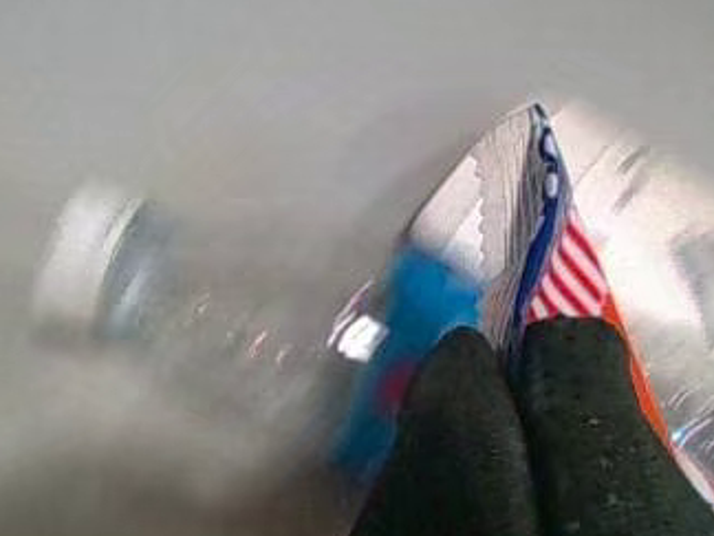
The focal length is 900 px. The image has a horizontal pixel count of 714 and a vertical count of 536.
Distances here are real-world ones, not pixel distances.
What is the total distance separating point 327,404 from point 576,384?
13.5 cm

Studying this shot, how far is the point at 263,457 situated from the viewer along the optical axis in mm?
196

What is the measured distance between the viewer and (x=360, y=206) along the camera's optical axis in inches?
10.03

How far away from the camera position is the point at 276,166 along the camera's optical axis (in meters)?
0.256

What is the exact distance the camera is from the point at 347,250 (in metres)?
0.240

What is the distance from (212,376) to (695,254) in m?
0.140

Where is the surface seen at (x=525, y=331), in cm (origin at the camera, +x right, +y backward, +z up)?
(1.7, -8.7, -0.6)

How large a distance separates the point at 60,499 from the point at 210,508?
0.029 metres

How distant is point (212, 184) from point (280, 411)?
6.9 cm

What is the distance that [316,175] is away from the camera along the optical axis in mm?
259

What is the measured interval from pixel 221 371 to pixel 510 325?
0.123m

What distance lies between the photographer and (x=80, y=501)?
0.178 metres

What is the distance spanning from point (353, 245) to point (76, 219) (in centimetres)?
7.1

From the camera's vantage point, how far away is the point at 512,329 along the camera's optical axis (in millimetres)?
90

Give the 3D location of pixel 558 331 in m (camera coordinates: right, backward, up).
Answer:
(0.020, -0.085, -0.006)

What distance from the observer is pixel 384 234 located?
0.819 feet

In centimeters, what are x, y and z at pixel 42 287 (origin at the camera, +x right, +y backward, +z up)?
(-6.9, -20.4, -0.4)

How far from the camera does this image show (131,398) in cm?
19.5
